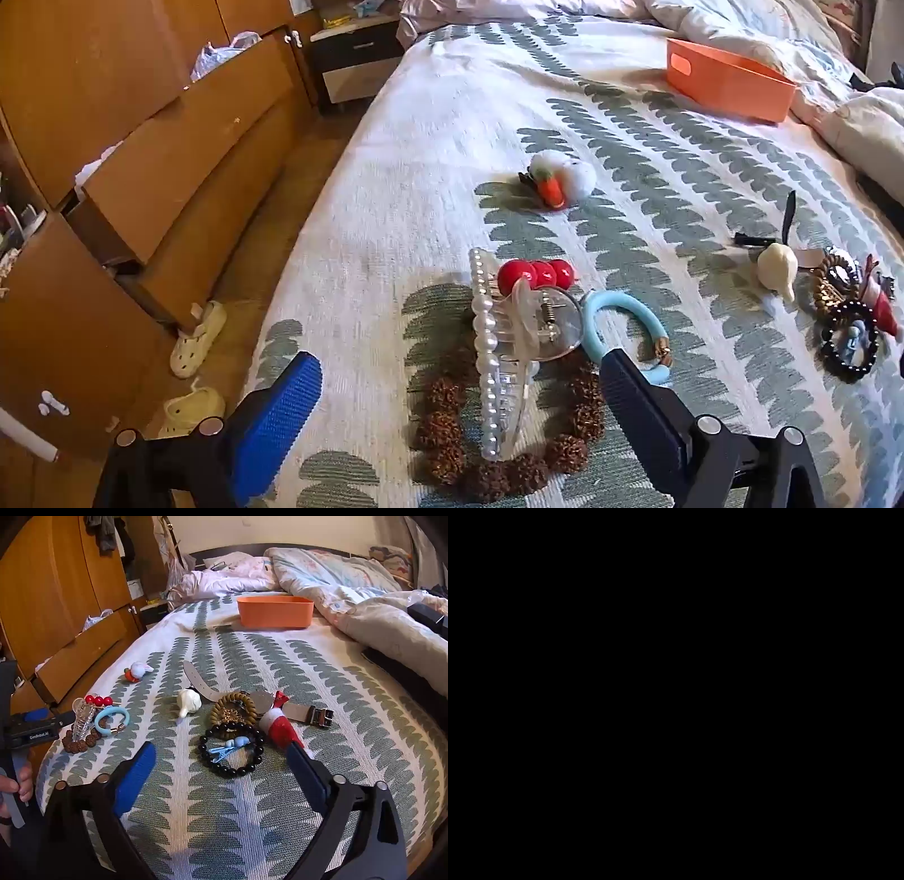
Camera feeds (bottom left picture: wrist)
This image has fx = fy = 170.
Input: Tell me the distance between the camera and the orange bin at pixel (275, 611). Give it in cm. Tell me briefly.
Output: Depth: 35.7 cm.
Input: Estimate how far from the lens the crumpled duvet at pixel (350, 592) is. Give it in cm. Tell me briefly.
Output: Estimated at 36.9 cm.
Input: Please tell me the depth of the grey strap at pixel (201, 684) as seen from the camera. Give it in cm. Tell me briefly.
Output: Maybe 23.8 cm.
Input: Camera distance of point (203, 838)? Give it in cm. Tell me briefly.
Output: About 11.0 cm from the camera.
